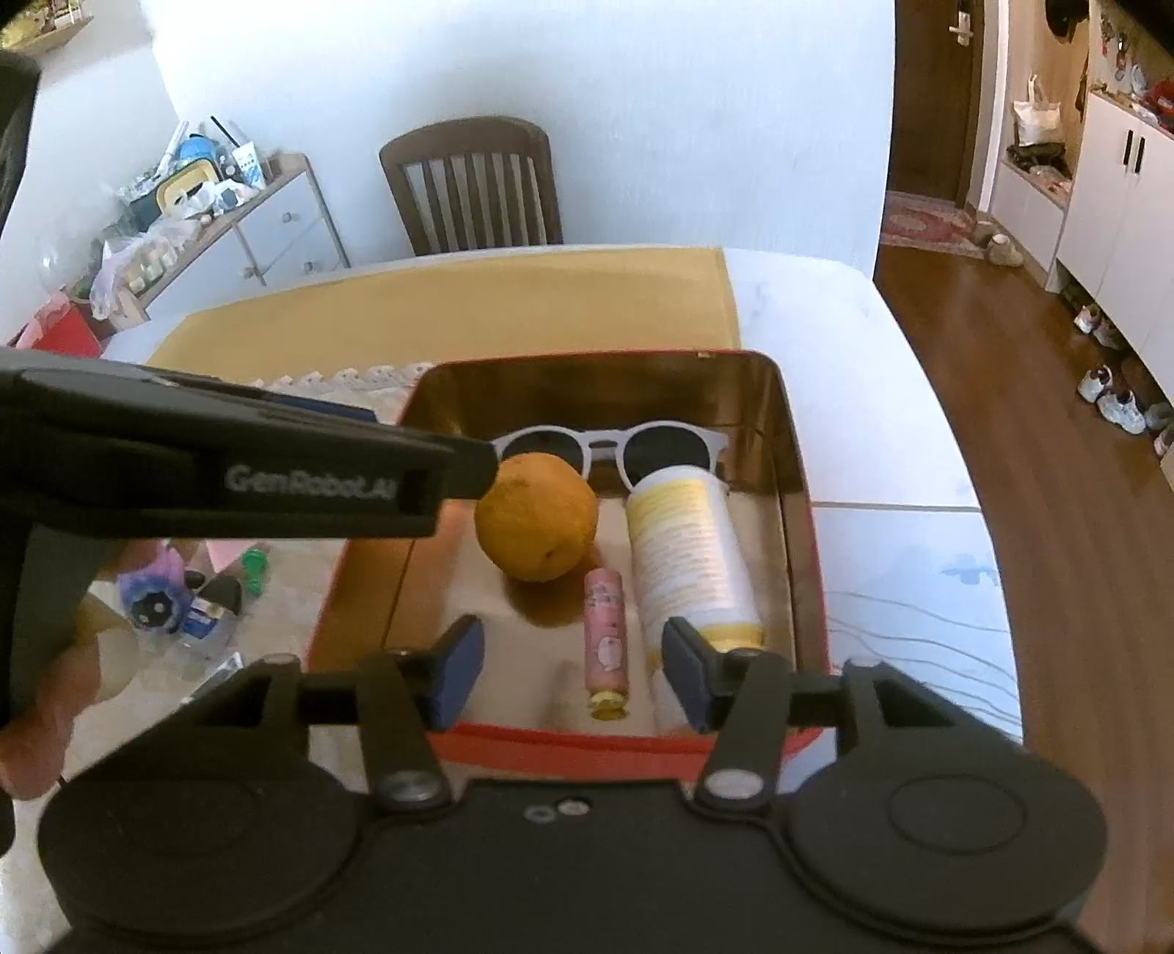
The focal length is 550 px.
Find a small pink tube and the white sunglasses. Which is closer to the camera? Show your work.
Small pink tube: at (606, 635), depth ≈ 21.0 cm
White sunglasses: at (610, 448), depth ≈ 26.6 cm
Depths: 21.0 < 26.6
Closer to the camera: small pink tube
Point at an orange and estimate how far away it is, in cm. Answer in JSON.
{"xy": [536, 518], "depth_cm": 21.6}
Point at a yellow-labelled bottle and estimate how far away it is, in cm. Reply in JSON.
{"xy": [690, 551], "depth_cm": 19.8}
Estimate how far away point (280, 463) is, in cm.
7.8
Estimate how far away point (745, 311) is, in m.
0.369
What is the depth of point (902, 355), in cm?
32.3
